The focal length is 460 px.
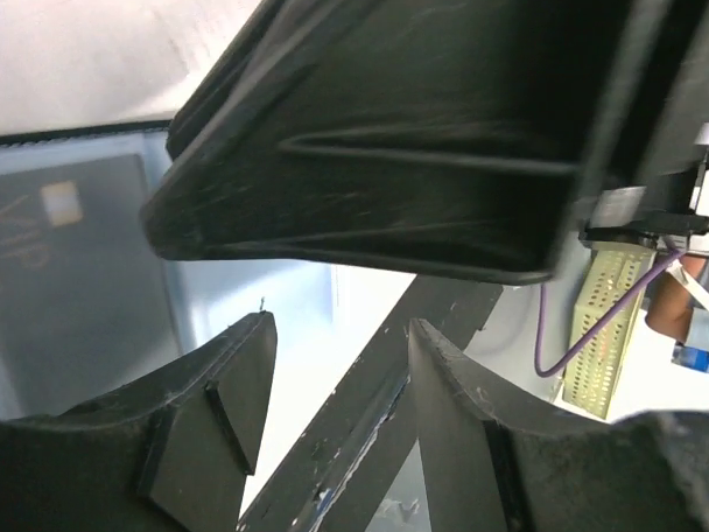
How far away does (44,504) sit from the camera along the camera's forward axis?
0.045 metres

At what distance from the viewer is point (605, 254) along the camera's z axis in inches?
31.04

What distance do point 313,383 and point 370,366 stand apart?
0.055 meters

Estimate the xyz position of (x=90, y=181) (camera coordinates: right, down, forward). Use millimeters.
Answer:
(-79, -25, 136)

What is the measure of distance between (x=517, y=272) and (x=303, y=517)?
24.7cm

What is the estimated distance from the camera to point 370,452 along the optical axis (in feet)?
1.039

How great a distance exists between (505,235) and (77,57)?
0.430 feet

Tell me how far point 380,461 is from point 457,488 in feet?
0.921

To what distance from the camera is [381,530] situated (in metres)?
0.356

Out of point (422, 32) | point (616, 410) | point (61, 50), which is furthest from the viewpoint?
point (616, 410)

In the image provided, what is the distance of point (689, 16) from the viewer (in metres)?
0.069

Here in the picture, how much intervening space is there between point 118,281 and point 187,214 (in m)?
0.077

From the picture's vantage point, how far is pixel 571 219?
81 mm

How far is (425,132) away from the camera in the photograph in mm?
79

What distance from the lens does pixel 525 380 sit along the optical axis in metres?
0.594

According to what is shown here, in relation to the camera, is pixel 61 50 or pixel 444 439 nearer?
pixel 444 439

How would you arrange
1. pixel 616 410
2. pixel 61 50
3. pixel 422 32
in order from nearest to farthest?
pixel 422 32 < pixel 61 50 < pixel 616 410

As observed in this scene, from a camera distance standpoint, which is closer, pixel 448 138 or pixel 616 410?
pixel 448 138

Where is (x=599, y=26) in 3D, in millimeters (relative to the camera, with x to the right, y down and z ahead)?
(36, -35, 67)

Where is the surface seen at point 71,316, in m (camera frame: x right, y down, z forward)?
(-0.087, 0.016, 0.138)

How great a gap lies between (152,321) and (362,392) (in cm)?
16.7

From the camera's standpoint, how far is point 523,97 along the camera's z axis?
0.076m
